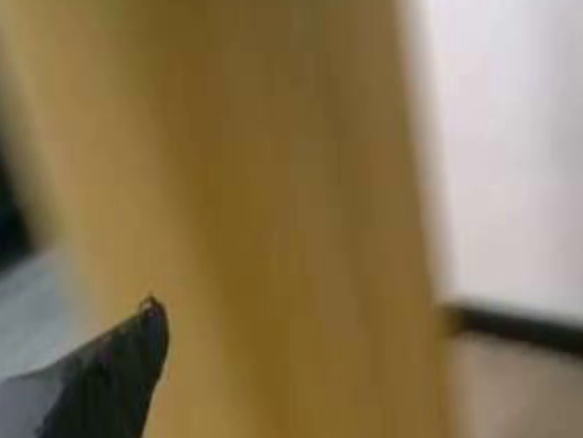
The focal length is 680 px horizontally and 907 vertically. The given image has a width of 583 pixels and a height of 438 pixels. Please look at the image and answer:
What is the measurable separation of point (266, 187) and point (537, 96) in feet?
1.64

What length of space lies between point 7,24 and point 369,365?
39.8 centimetres

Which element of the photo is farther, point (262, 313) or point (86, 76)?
point (262, 313)

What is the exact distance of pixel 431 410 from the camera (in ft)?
2.50

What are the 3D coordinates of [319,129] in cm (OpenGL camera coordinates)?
(2.6, 5.7, -59.7)

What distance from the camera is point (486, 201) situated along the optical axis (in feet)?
3.27

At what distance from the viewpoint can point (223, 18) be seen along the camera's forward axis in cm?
51.5

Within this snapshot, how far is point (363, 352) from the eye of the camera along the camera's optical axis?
2.159 feet

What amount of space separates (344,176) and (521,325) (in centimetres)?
52.3

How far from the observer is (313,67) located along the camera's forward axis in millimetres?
587

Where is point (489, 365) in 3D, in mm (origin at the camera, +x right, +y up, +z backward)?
(314, -172, -1021)

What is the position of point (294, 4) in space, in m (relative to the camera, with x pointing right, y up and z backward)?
(0.005, 0.128, -0.567)

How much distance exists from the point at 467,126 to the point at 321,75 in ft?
1.48

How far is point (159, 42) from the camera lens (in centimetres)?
47.6

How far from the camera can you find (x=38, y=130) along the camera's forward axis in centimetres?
41.8

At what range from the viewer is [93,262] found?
1.458 feet

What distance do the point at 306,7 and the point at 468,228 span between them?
0.55 meters

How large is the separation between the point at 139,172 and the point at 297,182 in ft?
0.51

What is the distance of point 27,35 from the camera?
412 mm
